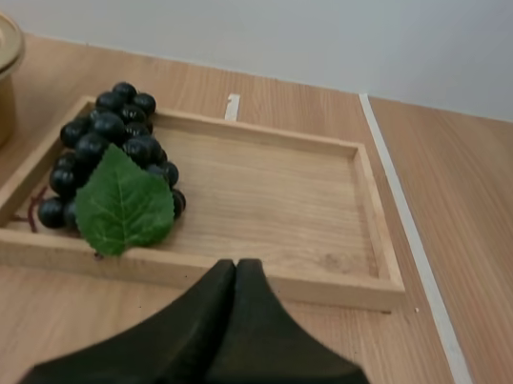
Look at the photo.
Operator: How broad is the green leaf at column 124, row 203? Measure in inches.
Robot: In reality, the green leaf at column 124, row 203 is 2.1in wide.
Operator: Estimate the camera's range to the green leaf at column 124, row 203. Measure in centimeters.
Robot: From the viewpoint of this photo, the green leaf at column 124, row 203 is 21.1cm away.
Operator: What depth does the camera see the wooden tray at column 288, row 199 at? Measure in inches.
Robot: Looking through the camera, the wooden tray at column 288, row 199 is about 11.7in away.
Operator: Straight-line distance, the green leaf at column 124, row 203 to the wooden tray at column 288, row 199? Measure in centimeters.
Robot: Going straight from the green leaf at column 124, row 203 to the wooden tray at column 288, row 199 covers 12.9cm.
